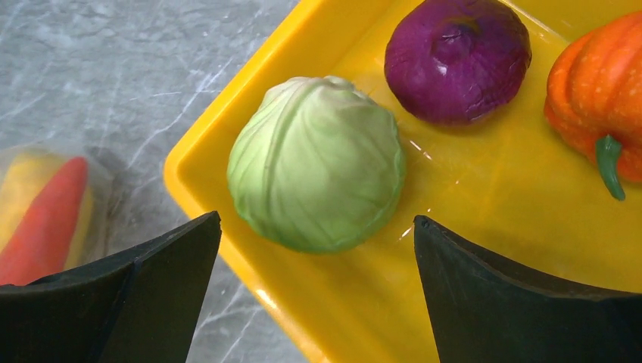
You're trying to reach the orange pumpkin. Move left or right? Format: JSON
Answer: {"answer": "right"}
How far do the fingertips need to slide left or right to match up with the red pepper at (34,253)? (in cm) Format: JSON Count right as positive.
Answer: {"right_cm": -19}
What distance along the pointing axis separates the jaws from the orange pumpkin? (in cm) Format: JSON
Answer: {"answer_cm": 4}
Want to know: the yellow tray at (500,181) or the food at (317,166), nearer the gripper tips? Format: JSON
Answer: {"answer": "food"}
